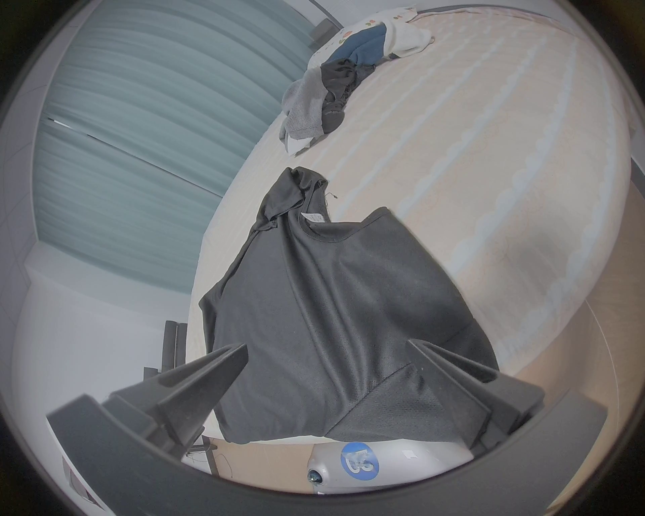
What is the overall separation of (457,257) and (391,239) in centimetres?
6.0

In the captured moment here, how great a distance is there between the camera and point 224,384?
0.065 metres

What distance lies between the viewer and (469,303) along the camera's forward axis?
4.04 inches

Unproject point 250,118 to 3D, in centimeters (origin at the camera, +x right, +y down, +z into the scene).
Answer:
(-57.2, -112.8, 110.5)

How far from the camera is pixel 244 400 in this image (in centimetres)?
24.5

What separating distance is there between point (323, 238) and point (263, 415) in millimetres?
281

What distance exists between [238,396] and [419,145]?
49.6cm

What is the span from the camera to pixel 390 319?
5.33 inches

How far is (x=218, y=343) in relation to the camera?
38.2cm

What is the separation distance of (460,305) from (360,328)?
0.283 ft

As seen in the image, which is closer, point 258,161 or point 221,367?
point 221,367

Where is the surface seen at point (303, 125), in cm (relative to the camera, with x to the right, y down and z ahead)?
(-3.9, -27.4, 30.5)

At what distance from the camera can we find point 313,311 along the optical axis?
0.196 meters

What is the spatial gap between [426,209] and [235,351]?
0.187 meters

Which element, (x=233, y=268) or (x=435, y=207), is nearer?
(x=435, y=207)

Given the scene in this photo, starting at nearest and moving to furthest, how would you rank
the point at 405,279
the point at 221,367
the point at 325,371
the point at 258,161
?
the point at 221,367, the point at 405,279, the point at 325,371, the point at 258,161

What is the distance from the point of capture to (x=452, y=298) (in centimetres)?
10.8

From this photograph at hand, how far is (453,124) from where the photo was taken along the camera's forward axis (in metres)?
0.141

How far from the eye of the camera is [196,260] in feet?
6.044

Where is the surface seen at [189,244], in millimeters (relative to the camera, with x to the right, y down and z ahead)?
(-1486, -161, 1666)

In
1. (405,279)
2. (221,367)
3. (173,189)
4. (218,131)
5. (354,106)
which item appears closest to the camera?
(221,367)

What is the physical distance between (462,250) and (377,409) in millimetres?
144
